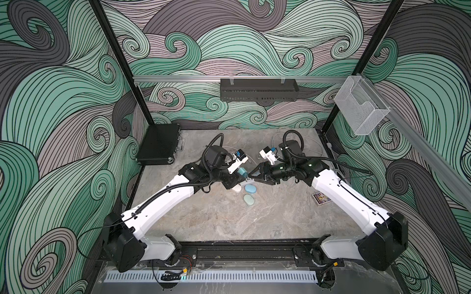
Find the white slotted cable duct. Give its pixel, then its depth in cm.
(309, 275), 71.2 cm
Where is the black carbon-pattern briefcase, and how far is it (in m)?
(160, 142), 1.091 m
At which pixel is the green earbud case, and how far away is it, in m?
(248, 199), 0.904 m
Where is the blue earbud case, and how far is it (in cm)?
(250, 188), 93.1 cm
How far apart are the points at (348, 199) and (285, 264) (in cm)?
44.8
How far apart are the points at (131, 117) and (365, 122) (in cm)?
116.9
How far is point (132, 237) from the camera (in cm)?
38.6
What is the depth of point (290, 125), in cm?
124.9
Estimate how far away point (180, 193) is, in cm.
48.3
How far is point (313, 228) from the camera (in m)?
0.83
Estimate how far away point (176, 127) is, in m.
1.18
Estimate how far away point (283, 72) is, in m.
0.96
